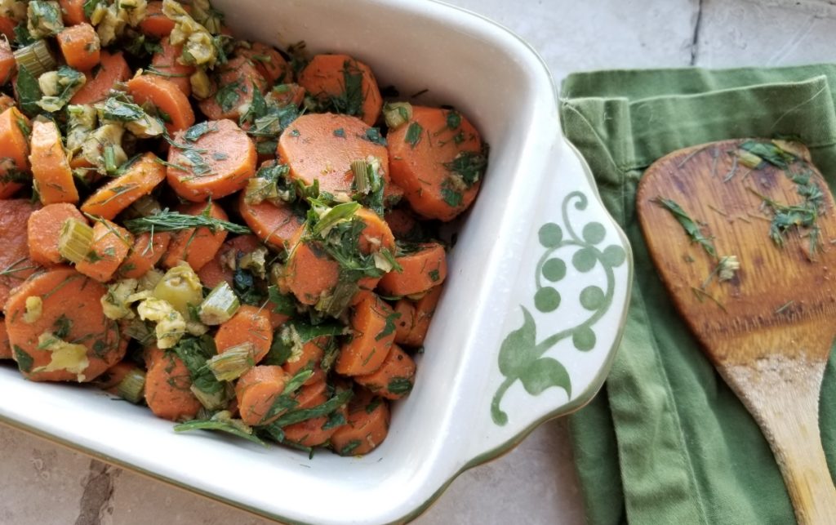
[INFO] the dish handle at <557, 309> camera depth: 0.313 m
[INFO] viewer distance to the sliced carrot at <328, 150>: 0.336 m
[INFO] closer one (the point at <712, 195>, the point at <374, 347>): the point at <374, 347>
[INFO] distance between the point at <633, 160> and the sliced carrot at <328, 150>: 0.123 m
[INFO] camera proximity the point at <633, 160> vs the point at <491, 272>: the point at <491, 272>
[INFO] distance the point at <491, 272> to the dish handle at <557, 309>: 0.022 m
